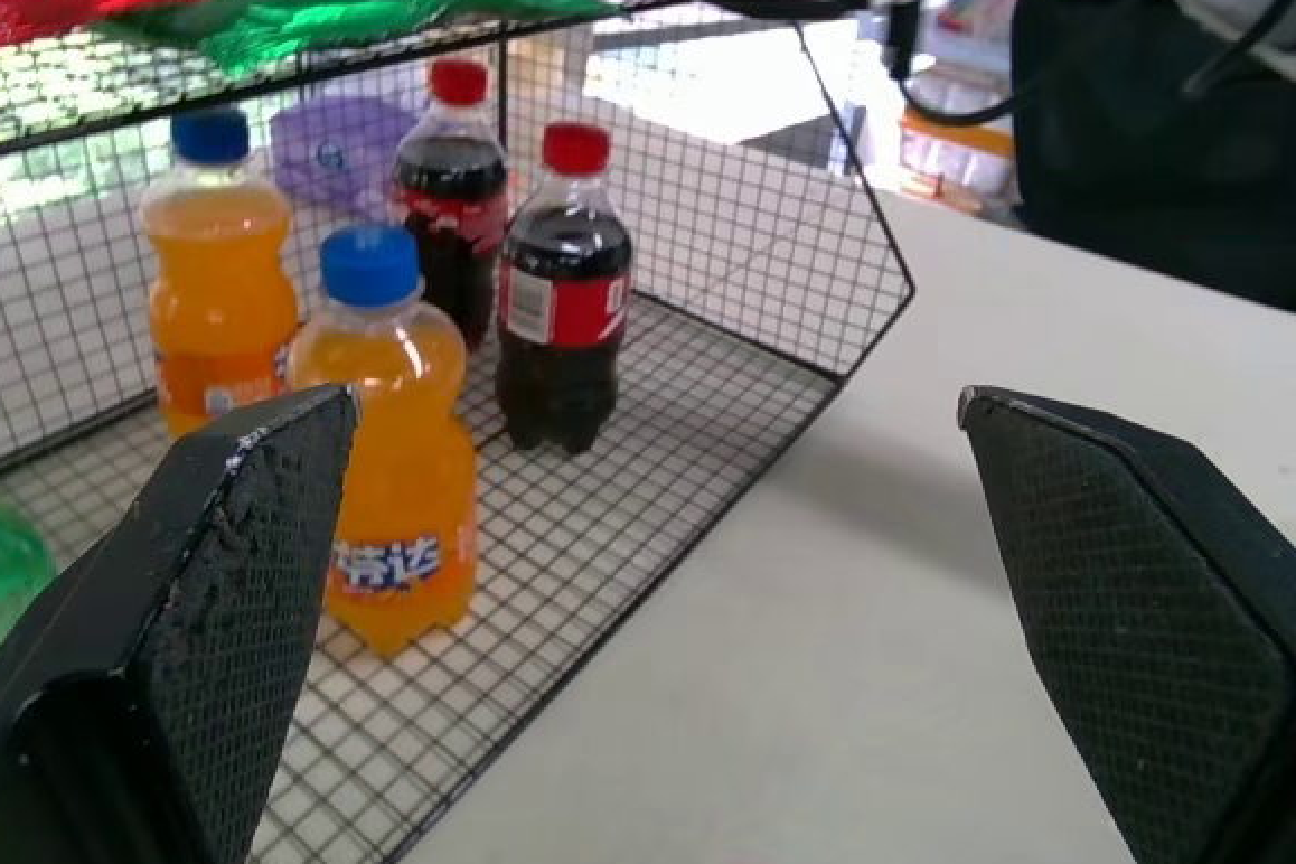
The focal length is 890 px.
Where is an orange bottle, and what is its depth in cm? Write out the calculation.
Position in the image: (213, 218)
Edge pixels: (160, 275), (280, 265)
Size in pixels = √((280 − 160)² + (275 − 265)²) = 120 px
Physical size ≈ 4.4 cm
Depth = focal length × physical size / size in pixels = 890 × 4.4 / 120 = 32.6 cm
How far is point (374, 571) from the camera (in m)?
0.293
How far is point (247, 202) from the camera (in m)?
0.335
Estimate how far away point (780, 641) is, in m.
0.333
